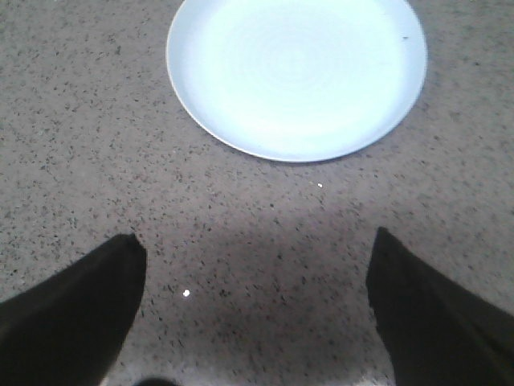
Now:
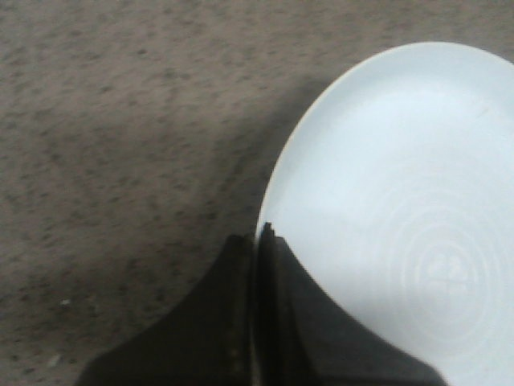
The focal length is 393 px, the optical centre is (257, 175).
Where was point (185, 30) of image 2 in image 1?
out of view
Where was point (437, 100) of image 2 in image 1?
out of view
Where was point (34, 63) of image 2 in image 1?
out of view
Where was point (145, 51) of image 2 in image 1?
out of view
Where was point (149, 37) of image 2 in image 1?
out of view
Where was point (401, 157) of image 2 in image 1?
out of view
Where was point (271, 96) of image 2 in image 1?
out of view
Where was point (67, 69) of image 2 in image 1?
out of view
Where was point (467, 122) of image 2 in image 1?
out of view
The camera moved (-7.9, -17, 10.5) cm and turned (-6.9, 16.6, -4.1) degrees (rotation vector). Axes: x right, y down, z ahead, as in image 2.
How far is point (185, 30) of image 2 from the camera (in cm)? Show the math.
Same point in image 1: out of view, so can't triangulate
Depth by eye ≈ 20.0 cm
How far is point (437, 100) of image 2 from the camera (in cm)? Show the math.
Same point in image 1: out of view, so can't triangulate
Depth by eye ≈ 18.2 cm
